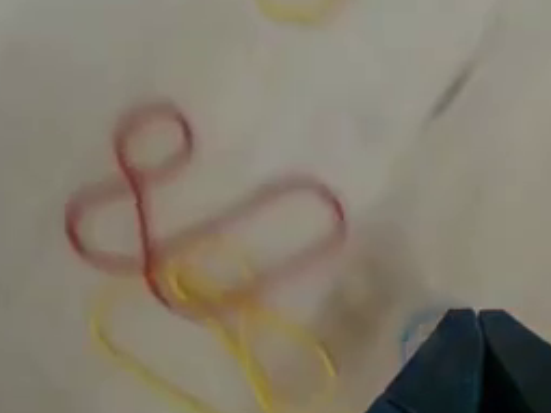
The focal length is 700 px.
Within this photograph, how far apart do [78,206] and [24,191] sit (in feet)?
0.063

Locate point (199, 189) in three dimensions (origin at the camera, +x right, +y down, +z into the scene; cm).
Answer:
(-2.5, -0.6, 25.1)

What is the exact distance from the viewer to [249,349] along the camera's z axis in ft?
0.812

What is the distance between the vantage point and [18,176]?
0.258 metres

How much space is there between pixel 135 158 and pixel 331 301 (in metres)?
0.084

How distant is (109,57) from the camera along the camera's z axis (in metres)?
0.255

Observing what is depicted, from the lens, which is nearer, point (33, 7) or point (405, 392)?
point (405, 392)

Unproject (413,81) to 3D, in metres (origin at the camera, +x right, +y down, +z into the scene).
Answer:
(0.049, -0.044, 0.243)

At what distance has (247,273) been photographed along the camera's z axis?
0.815 feet

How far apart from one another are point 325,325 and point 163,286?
2.27 inches

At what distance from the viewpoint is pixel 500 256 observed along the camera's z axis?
23.9 centimetres

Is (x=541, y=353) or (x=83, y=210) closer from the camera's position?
(x=541, y=353)

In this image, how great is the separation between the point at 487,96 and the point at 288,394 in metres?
0.126

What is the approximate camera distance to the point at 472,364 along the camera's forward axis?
8.1cm

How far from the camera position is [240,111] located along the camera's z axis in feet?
0.820

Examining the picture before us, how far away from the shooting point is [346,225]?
24.5 centimetres

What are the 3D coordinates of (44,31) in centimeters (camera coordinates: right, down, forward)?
(-7.8, -6.0, 25.8)

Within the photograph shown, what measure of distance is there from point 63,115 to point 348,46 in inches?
4.00

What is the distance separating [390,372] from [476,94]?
10.3 cm

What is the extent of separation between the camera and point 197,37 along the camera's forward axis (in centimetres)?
25.2
